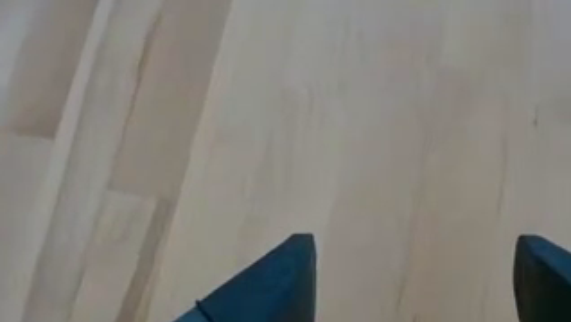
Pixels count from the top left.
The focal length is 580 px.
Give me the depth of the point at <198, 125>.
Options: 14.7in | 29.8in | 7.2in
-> 14.7in
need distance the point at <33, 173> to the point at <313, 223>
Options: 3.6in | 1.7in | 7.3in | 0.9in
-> 7.3in
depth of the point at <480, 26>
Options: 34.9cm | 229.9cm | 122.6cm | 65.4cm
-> 34.9cm
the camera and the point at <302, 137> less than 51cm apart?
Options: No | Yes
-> Yes
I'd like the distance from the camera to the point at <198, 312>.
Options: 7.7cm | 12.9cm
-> 7.7cm
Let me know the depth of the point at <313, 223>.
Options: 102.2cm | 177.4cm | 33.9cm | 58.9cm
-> 33.9cm
